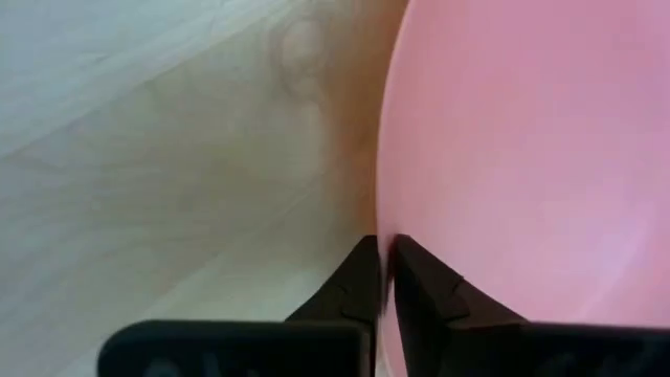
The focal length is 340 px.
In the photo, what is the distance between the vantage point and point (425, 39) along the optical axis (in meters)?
0.105

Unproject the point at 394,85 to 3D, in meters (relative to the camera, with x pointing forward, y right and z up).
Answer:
(0.105, 0.017, 0.033)

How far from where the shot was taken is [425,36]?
10.5 cm

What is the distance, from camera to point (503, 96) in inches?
5.00

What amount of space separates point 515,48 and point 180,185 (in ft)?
0.400

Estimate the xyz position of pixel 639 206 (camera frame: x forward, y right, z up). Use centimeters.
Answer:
(17.4, 15.6, -0.8)

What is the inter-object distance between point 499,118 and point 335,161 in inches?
2.71

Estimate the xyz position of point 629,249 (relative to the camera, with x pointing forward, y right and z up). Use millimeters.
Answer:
(180, 157, -31)

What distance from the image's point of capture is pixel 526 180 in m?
0.142

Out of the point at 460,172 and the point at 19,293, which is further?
the point at 460,172

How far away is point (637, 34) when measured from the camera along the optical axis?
13.8 centimetres

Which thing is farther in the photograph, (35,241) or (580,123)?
(580,123)

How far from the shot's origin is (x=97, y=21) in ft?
0.247

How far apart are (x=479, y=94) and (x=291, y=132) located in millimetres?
71

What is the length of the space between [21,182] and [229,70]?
0.053 meters

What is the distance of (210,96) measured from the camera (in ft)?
0.291

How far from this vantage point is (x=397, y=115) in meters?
0.108

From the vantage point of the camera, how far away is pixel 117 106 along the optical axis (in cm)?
7.9

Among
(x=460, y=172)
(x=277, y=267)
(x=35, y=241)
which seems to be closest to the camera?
(x=35, y=241)

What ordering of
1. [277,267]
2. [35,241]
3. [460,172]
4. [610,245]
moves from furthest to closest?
[610,245]
[460,172]
[277,267]
[35,241]

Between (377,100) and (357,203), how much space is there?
0.116ft

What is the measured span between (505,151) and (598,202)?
0.226 ft
